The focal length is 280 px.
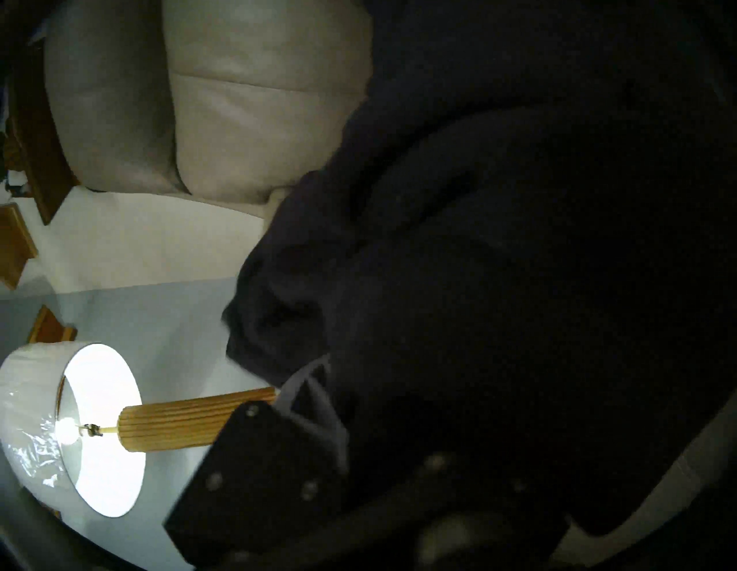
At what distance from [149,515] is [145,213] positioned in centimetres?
111.8

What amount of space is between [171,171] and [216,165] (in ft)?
0.391

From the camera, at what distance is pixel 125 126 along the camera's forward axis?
0.391 meters

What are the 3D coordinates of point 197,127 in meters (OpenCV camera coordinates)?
(-0.261, -0.239, 0.400)

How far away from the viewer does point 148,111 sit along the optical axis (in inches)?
15.53

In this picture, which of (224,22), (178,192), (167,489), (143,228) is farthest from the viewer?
(143,228)

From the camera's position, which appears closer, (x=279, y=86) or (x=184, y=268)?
(x=279, y=86)

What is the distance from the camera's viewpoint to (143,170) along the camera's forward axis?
1.509ft

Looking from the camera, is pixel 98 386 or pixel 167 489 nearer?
pixel 98 386

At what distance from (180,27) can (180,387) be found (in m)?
1.159

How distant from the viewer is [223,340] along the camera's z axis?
1192 millimetres

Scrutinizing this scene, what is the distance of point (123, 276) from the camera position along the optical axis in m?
1.230

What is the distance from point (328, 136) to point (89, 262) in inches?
57.05

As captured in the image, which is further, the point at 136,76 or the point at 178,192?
the point at 178,192

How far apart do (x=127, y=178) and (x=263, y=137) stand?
320 mm

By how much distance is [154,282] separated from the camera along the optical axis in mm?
1318

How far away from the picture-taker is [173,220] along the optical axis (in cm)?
110.6

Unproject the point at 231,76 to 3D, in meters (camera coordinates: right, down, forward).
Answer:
(-0.176, -0.269, 0.328)

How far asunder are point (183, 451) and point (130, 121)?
3.337 ft

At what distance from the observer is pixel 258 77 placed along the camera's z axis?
0.328 m

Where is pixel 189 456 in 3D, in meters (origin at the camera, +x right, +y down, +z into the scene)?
(-0.609, 0.611, 0.853)

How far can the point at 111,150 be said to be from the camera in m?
0.411

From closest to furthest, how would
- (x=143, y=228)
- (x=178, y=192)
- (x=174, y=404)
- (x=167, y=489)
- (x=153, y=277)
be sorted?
1. (x=178, y=192)
2. (x=174, y=404)
3. (x=167, y=489)
4. (x=143, y=228)
5. (x=153, y=277)
